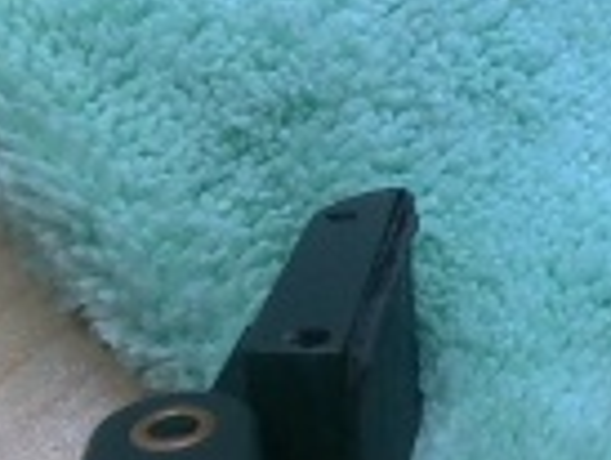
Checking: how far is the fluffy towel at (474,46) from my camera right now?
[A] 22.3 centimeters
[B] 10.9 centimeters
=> B
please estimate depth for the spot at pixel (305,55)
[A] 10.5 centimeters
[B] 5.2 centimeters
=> A
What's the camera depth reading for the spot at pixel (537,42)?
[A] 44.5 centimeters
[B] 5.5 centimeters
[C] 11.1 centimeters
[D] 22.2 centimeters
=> C
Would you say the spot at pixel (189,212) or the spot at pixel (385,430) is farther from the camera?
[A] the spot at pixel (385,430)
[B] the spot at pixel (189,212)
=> B
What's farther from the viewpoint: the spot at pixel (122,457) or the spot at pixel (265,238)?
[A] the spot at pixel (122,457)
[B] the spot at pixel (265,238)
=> B
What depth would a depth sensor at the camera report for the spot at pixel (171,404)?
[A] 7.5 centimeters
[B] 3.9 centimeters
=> A
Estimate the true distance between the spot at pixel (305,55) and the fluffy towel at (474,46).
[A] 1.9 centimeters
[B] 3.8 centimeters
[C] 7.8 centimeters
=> A
